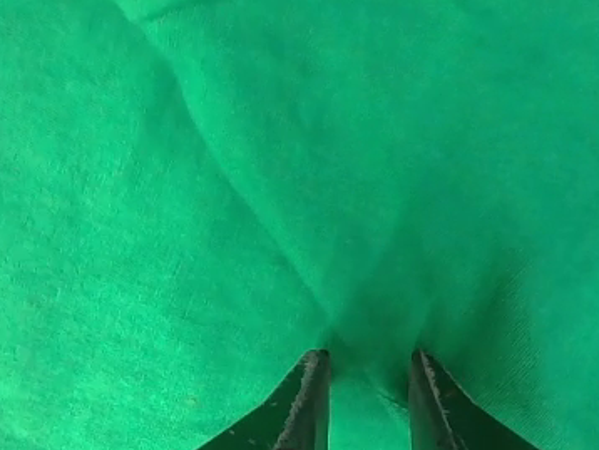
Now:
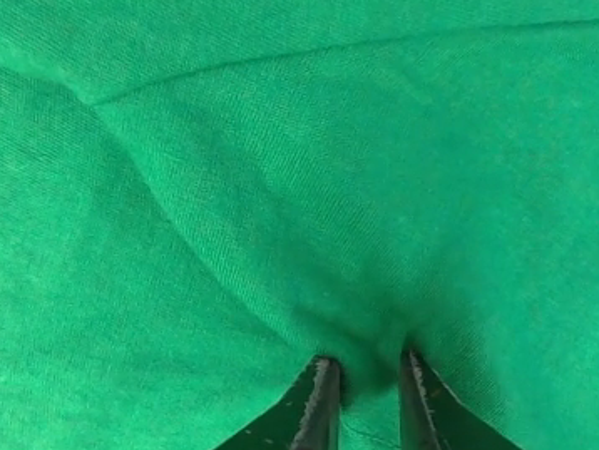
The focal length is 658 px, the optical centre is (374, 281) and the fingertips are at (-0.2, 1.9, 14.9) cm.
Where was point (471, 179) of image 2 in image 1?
[524, 119]
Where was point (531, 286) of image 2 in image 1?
[591, 239]
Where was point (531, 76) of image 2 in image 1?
[595, 1]
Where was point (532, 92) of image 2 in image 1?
[597, 21]
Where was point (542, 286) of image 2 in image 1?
out of view
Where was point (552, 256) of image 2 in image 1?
out of view
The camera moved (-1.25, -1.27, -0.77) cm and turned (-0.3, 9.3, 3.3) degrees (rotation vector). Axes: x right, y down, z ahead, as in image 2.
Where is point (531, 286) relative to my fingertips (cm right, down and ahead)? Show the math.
Match in image 1: (591, 239)
Lens distortion: small
Without the rotation = (591, 239) rotated by (0.3, -9.3, -3.3) degrees = (475, 228)
Disparity in y = 228 - 286 = -58 px
Pixels from centre = 228 - 281 = -53 px
Depth = (focal length * move down - pixels from centre * move ahead) / disparity = (658 * (-1.27) - (-53) * (-0.77)) / (-58) = (-835.66 - 40.81) / (-58) = -876.47 / (-58) = 15.1 cm
Right of the camera = (x - centre x) * depth / focal length = (531 - 374) * 15.1 / 658 = 3.6 cm
Down from the camera = (y - centre y) * depth / focal length = (286 - 281) * 15.1 / 658 = 0.1 cm
From the fingertips = (right, down, depth) - fingertips = (3.6, 0.1, 15.1) - (-0.2, 1.9, 14.9) = (3.8, -1.8, 0.2) cm
Would the fingertips close on that exact spot? maybe
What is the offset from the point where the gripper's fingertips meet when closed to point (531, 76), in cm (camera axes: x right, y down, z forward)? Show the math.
Match in image 1: (595, 1)
Lens distortion: small
Without the rotation = (595, 1) rotated by (0.3, -9.3, -3.3) degrees = (466, -1)
Disparity in y = -1 - 76 = -77 px
Pixels from centre = -1 - 281 = -282 px
Depth = (focal length * move down - pixels from centre * move ahead) / disparity = (658 * (-1.27) - (-282) * (-0.77)) / (-77) = (-835.66 - 217.14) / (-77) = -1052.8 / (-77) = 13.7 cm
Right of the camera = (x - centre x) * depth / focal length = (531 - 374) * 13.7 / 658 = 3.3 cm
Down from the camera = (y - centre y) * depth / focal length = (76 - 281) * 13.7 / 658 = -4.3 cm
From the fingertips = (right, down, depth) - fingertips = (3.3, -4.3, 13.7) - (-0.2, 1.9, 14.9) = (3.5, -6.2, -1.2) cm
Would the fingertips close on that exact spot? no
